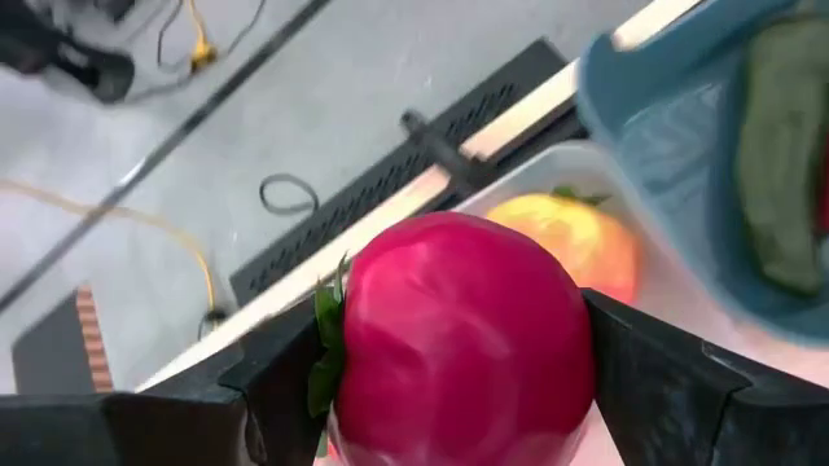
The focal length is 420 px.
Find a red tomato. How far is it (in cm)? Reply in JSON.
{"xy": [456, 339], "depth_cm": 7.6}
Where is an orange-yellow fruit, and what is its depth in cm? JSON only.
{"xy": [574, 242], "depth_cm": 16.2}
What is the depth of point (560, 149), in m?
0.18
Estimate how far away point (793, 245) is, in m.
0.17
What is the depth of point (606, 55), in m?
0.18
